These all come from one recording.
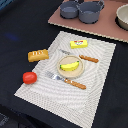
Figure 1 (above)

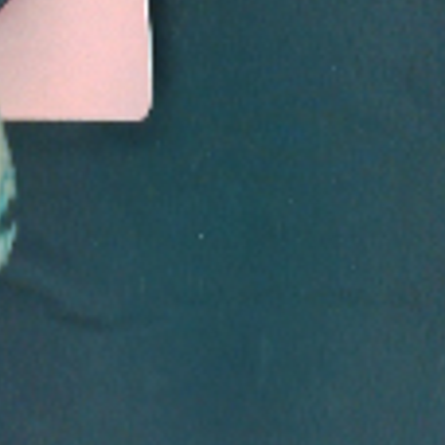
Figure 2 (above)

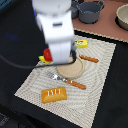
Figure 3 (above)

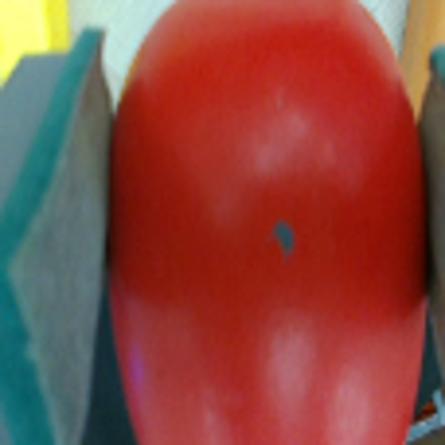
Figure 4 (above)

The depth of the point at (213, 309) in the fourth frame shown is 0.062 m.
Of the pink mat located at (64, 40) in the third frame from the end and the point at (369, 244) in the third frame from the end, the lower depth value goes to the pink mat located at (64, 40) in the third frame from the end.
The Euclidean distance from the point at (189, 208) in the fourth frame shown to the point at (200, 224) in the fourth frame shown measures 0.002 m.
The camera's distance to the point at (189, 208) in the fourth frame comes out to 0.061 m.
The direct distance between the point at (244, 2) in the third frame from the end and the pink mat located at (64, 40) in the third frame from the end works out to 0.111 m.
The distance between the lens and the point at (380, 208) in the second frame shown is 0.337 m.
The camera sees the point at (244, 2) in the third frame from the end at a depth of 0.291 m.
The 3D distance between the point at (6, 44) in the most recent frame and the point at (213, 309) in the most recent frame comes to 0.185 m.
